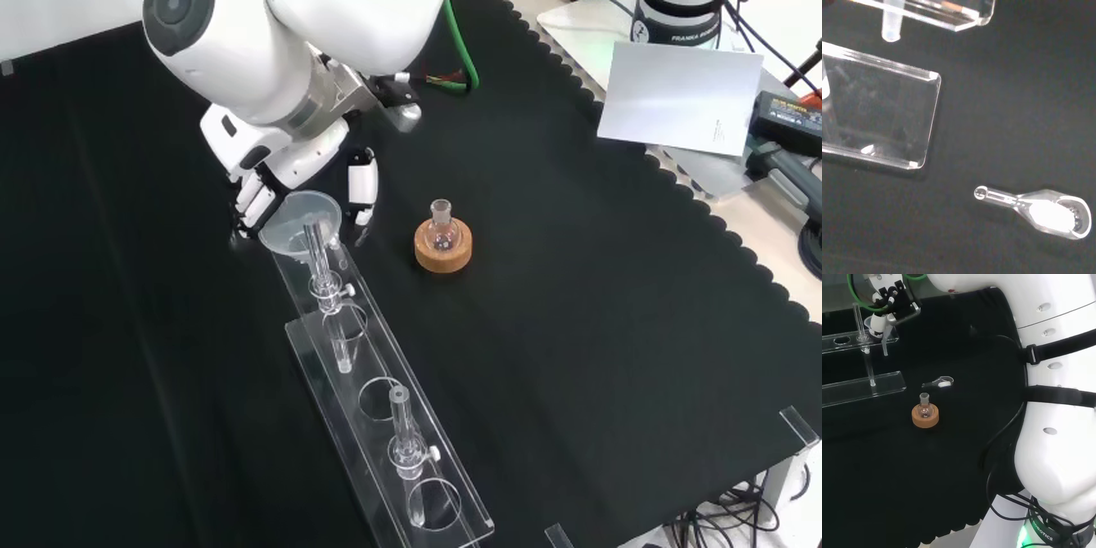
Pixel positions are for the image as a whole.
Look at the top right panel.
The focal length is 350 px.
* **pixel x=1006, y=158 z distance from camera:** 0.33 meters.
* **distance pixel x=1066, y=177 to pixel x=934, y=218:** 0.13 meters.
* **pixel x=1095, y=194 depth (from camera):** 0.34 meters.
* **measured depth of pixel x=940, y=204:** 0.30 meters.
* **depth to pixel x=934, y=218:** 0.29 meters.
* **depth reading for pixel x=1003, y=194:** 0.31 meters.
